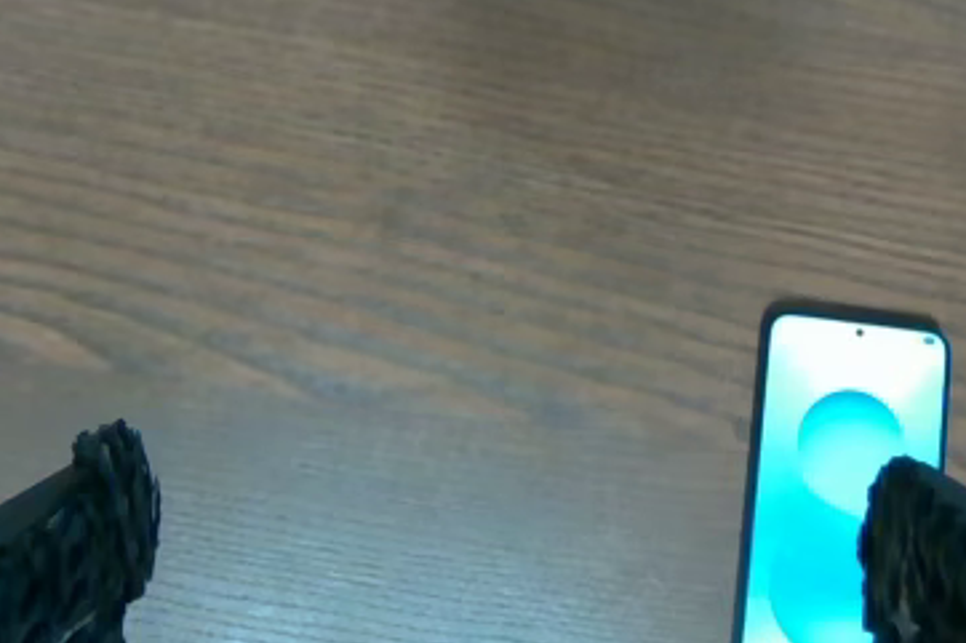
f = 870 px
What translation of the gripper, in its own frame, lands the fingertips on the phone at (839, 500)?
You'd move 0.128m right, 0.179m down and 0.181m forward.
